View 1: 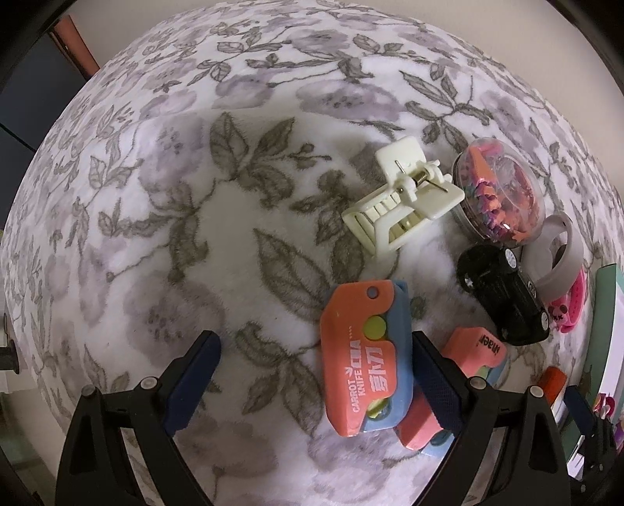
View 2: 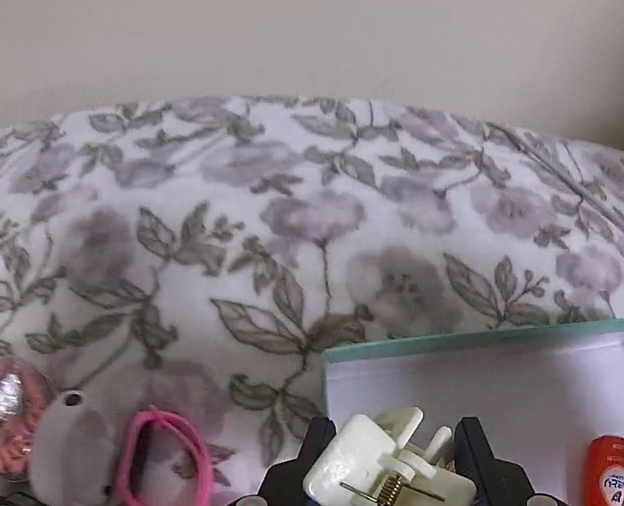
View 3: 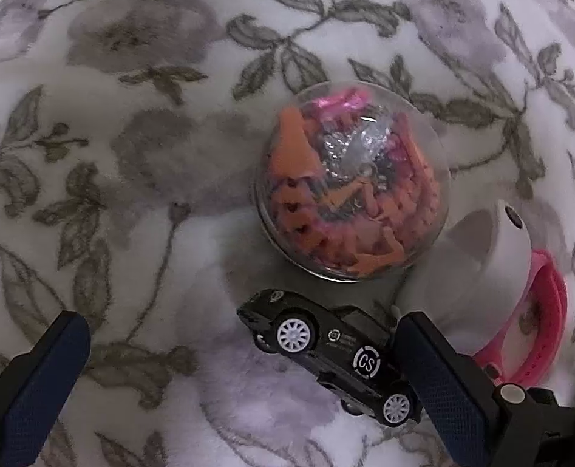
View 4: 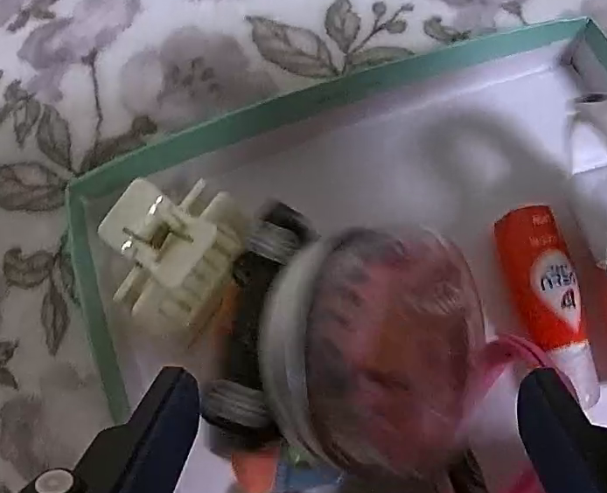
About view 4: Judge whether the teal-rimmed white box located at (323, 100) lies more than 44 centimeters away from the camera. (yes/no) No
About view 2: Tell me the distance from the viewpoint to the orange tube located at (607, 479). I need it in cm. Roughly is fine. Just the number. 15
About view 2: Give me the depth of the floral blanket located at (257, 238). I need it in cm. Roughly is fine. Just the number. 27
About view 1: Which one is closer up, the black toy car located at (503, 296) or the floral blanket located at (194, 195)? black toy car
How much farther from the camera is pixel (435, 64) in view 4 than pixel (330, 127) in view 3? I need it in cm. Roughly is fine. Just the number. 8
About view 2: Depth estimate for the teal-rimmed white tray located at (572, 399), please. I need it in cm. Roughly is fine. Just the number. 20
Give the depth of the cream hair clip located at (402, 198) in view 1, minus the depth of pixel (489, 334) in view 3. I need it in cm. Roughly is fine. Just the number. -2
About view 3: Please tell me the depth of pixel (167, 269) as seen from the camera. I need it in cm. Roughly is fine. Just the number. 13
